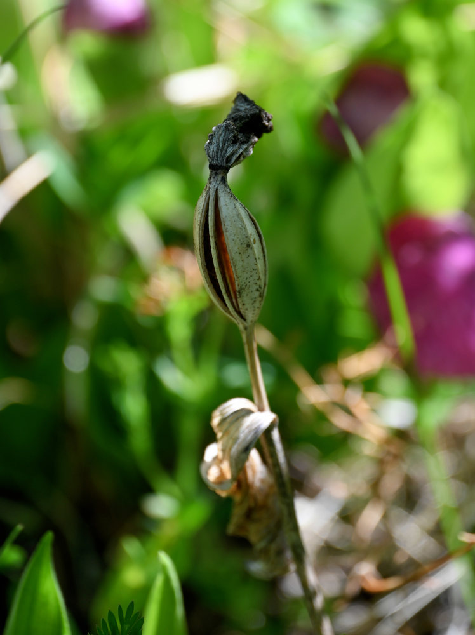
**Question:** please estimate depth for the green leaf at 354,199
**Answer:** 28.8 centimeters, roughly.

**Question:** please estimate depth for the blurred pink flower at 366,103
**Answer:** 29.2 centimeters, roughly.

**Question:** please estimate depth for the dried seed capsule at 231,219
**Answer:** 16.0 centimeters, roughly.

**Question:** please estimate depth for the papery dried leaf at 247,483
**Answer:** 18.0 centimeters, roughly.

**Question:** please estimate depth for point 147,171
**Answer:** 31.9 centimeters, roughly.

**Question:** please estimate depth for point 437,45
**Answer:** 29.6 centimeters, roughly.

